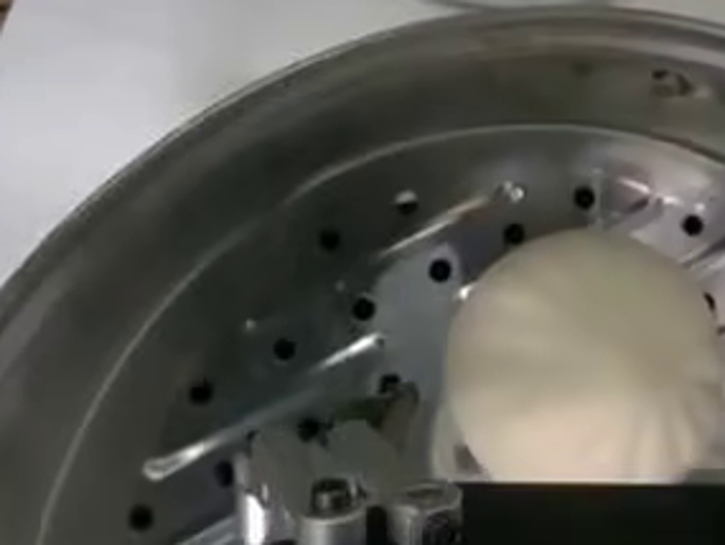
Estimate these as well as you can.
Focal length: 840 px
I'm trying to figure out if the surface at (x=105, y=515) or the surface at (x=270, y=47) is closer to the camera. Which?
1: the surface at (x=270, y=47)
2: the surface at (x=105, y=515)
2
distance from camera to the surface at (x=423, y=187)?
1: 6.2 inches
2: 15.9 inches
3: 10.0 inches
3
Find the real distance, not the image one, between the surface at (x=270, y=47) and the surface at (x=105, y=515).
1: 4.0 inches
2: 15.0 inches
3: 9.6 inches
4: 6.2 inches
3
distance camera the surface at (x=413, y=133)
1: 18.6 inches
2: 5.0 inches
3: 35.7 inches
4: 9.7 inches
4
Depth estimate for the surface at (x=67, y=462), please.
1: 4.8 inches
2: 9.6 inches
2
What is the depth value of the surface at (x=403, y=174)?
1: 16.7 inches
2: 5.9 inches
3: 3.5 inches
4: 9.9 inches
4
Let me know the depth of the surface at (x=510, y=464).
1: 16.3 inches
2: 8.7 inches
2
